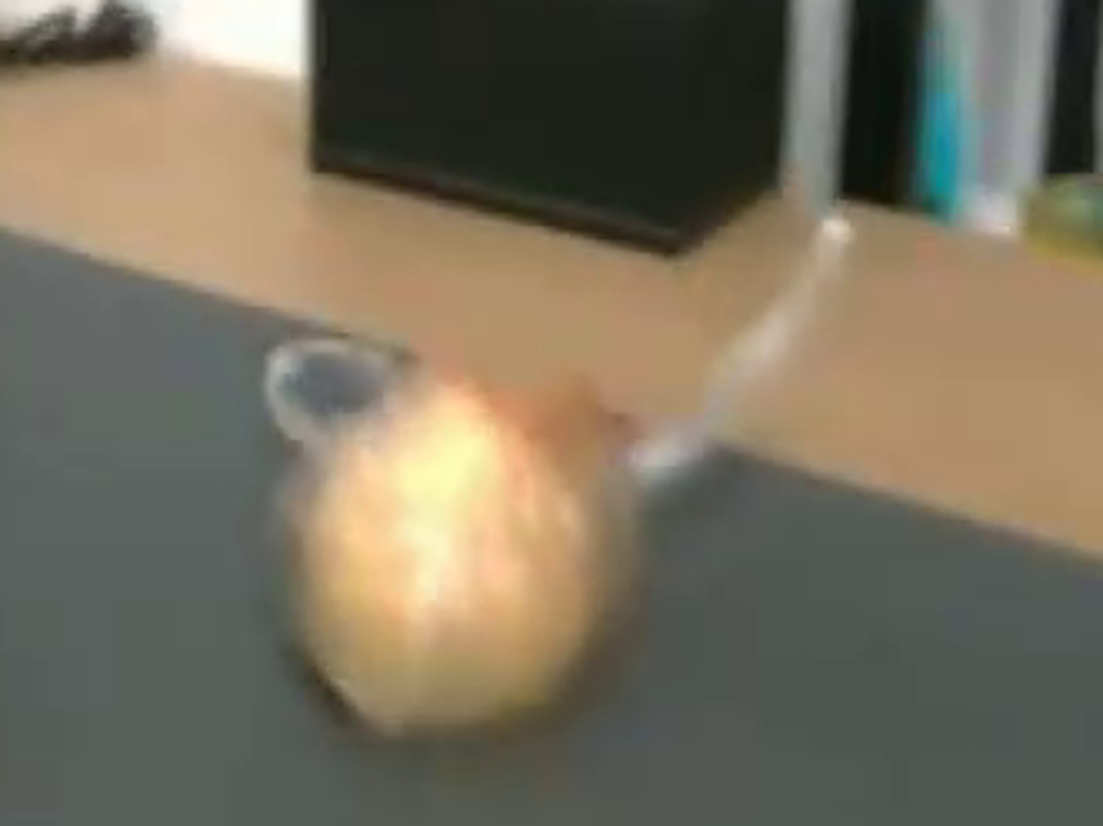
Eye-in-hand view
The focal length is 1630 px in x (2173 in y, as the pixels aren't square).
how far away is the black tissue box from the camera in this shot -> From the lens, the black tissue box is about 27.5 inches away.
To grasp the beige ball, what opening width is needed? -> The real-world width of the beige ball is close to 3.4 inches.
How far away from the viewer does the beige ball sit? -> The beige ball is at a depth of 15.5 inches.
